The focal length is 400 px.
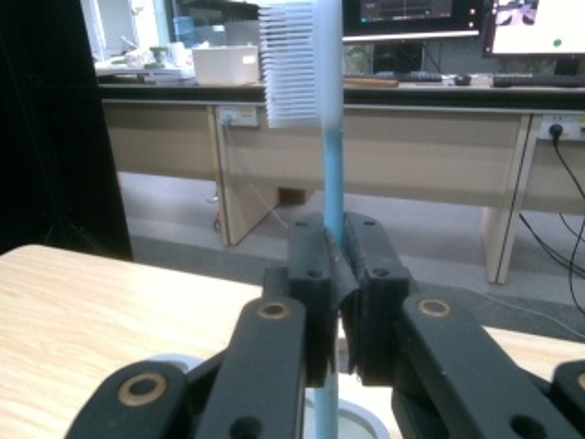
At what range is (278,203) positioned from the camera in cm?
229.5

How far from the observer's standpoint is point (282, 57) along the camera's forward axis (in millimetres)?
94

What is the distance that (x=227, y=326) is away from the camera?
1.407 feet

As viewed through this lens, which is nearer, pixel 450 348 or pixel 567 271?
pixel 450 348

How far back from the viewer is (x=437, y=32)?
1.596m

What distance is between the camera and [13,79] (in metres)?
1.223

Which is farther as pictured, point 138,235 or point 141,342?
point 138,235

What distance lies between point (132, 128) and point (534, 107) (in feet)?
5.221

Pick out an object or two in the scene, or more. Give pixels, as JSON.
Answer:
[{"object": "toothbrush", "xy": [329, 138]}]

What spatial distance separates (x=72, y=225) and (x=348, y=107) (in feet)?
3.646

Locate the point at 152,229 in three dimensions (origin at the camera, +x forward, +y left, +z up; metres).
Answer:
(2.133, 0.749, -0.054)

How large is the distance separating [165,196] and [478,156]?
187.4 cm

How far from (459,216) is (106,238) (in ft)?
5.719

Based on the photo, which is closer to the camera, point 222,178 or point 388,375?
point 388,375

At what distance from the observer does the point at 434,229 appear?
80.43 inches

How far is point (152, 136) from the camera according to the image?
5.936 feet

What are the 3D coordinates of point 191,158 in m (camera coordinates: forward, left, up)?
(1.792, 0.456, 0.276)

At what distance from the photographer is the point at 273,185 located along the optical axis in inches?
68.37
